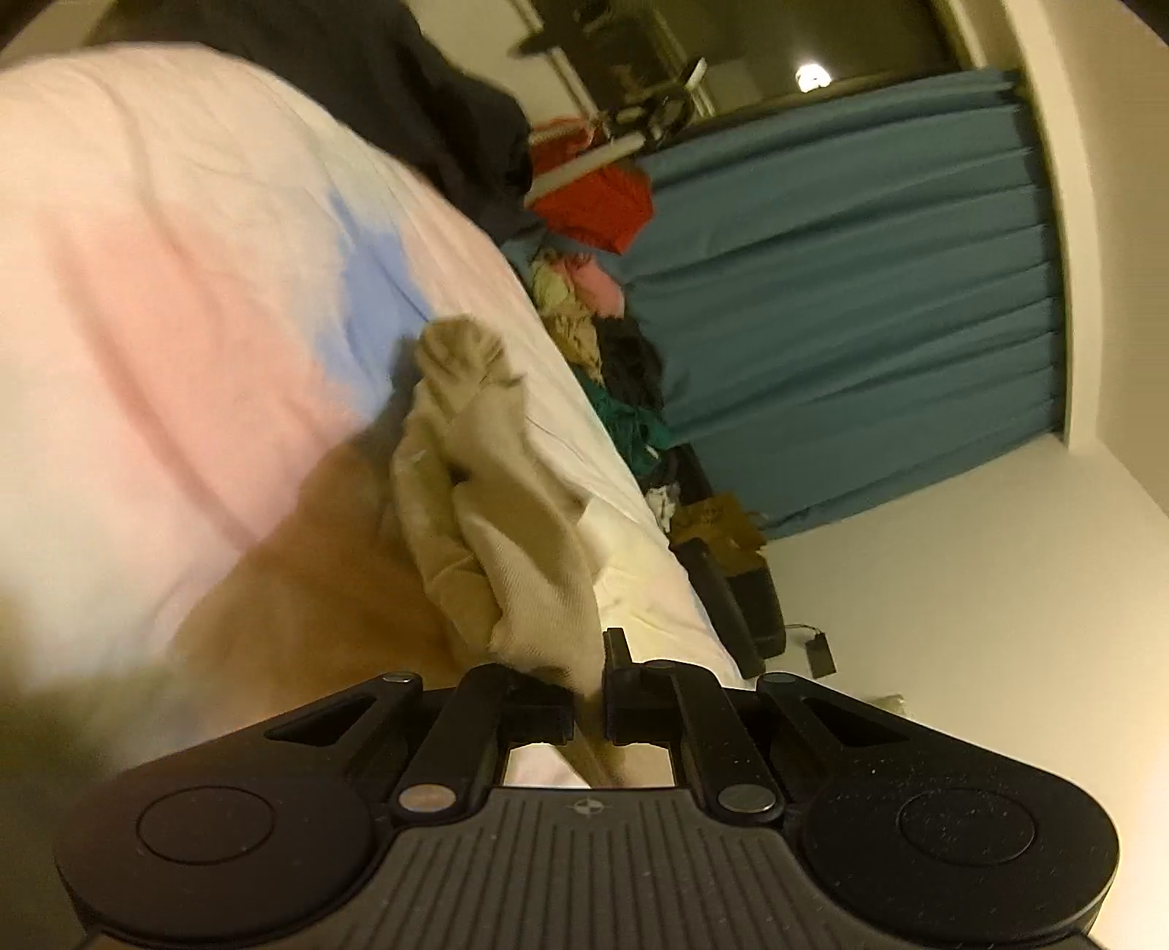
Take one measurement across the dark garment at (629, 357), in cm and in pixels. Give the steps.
Actual size ≈ 26.8 cm
Opposite edges: (623, 318), (638, 406)
Size in the image = √((638 − 623)² + (406 − 318)²) = 89 px
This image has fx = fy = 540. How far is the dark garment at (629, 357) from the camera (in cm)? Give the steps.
Depth = focal length × actual size ÷ size in the image = 540 × 26.8 ÷ 89 = 162.6 cm
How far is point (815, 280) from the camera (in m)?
1.605
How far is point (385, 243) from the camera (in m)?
0.385
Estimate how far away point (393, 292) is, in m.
0.387
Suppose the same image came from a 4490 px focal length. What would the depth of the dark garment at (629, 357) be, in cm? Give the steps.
Depth = focal length × actual size ÷ size in the image = 4490 × 26.8 ÷ 89 = 1352.0 cm
